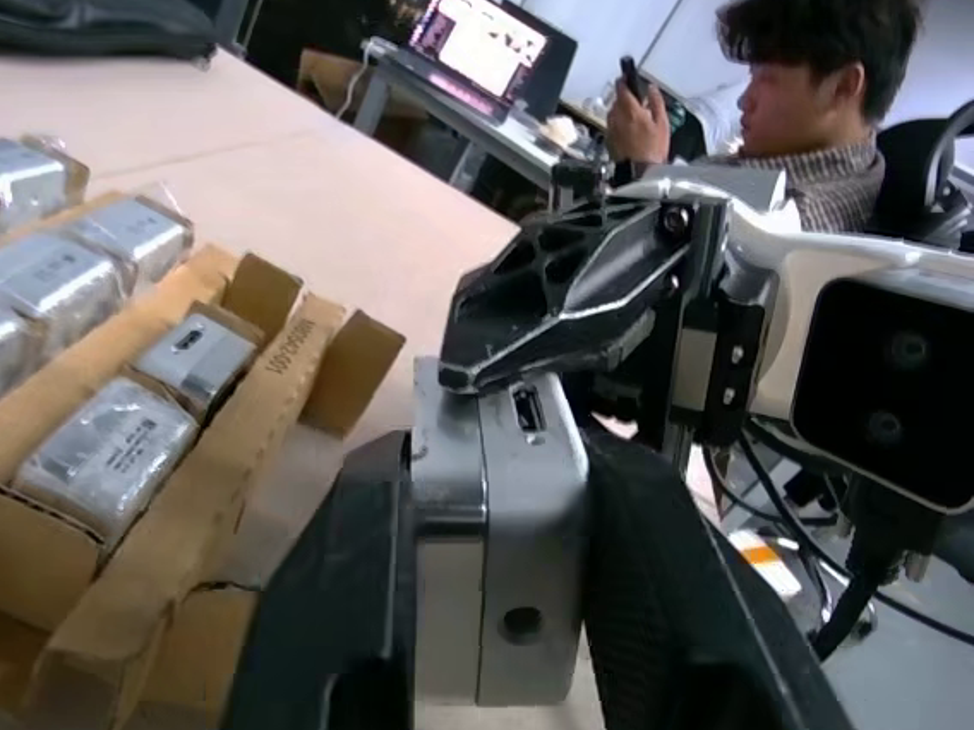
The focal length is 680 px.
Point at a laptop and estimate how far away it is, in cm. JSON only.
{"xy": [472, 48], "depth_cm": 142.2}
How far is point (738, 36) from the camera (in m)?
0.915
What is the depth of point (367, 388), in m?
0.265
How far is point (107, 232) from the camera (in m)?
0.216
